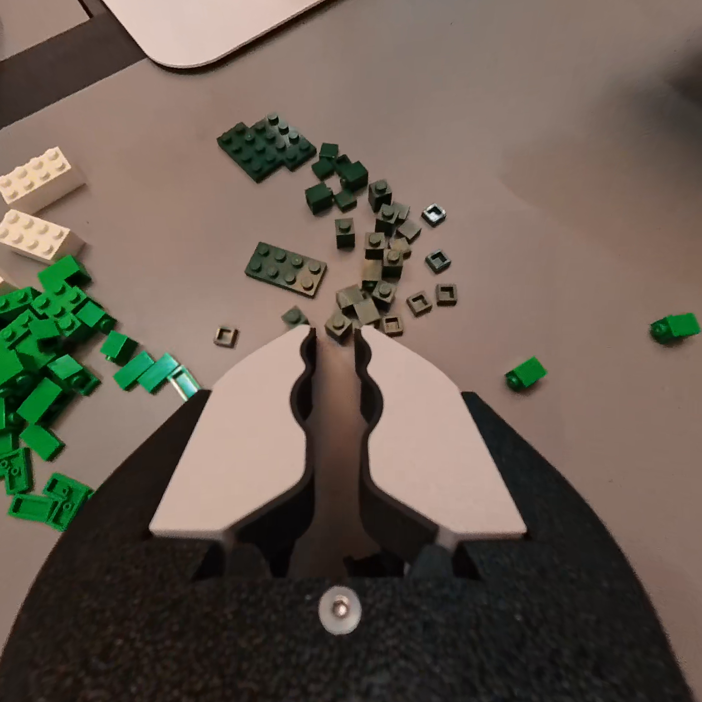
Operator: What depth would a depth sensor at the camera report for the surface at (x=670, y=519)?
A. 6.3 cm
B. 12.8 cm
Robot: B
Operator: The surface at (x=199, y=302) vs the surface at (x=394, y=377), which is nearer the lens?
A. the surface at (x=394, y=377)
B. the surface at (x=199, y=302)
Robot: A
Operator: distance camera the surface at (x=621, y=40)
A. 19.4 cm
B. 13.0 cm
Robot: A
